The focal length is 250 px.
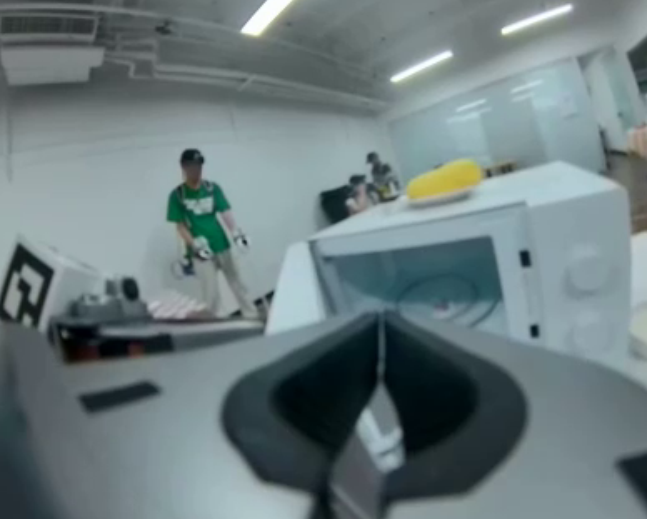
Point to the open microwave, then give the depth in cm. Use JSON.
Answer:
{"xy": [507, 257], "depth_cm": 24.1}

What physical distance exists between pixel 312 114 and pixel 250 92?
1211 millimetres

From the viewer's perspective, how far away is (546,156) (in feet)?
10.545

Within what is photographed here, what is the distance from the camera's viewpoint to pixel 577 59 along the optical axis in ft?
6.702

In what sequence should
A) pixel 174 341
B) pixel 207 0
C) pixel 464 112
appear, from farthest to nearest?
pixel 464 112
pixel 207 0
pixel 174 341

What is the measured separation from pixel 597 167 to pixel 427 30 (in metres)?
4.202

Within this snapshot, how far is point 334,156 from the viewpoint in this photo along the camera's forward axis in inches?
171.71

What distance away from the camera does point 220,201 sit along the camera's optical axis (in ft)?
7.189

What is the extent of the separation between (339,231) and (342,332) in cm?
33.3

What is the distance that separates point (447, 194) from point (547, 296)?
18.6 centimetres

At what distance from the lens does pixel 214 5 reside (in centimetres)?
203.4

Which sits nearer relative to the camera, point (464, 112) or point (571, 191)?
point (571, 191)

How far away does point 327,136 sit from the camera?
13.957 ft

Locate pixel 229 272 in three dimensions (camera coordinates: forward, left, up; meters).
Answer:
(2.309, 0.841, -0.137)

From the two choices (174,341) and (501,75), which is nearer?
(174,341)

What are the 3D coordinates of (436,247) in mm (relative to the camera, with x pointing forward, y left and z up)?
(545, -257, 19)

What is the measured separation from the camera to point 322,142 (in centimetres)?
417.2

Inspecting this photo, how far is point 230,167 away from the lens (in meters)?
3.127
